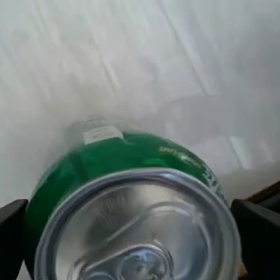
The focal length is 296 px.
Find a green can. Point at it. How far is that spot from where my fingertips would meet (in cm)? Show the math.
Where the fingertips would meet: pixel (135, 213), depth ~ 10.9 cm
Green can: pixel (134, 245), depth ~ 7.6 cm
Forward = object depth - fingertip depth = 7.6 - 10.9 = -3.3 cm
Right of the fingertips ~ -0.3 cm
Down from the fingertips ~ 0.3 cm
Total distance = sqrt(forward**2 + right**2 + down**2) = sqrt((-3.3)**2 + (-0.3)**2 + 0.3**2) = 3.3 cm
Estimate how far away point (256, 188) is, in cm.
20.2
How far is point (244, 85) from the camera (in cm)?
18.7
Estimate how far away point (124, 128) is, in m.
0.188
